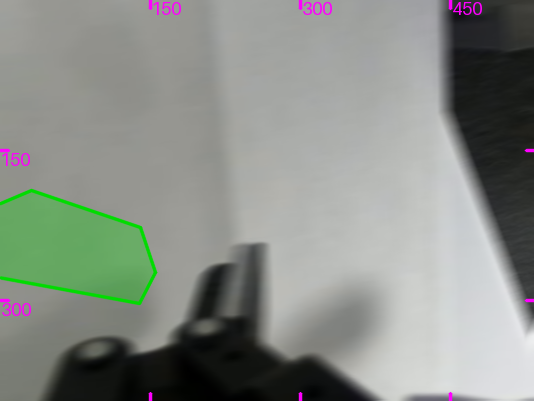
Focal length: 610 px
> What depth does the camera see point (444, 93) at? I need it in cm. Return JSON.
{"result_cm": 18.8}
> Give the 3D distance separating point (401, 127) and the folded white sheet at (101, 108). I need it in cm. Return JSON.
{"result_cm": 9.1}
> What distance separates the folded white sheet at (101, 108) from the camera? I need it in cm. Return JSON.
{"result_cm": 17.5}
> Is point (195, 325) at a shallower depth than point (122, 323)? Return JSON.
{"result": true}
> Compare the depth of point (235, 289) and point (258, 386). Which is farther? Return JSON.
{"result": "point (235, 289)"}
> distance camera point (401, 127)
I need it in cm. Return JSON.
{"result_cm": 18.9}
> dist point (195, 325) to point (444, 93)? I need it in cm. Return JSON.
{"result_cm": 11.5}
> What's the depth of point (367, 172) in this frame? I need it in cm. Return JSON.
{"result_cm": 19.1}
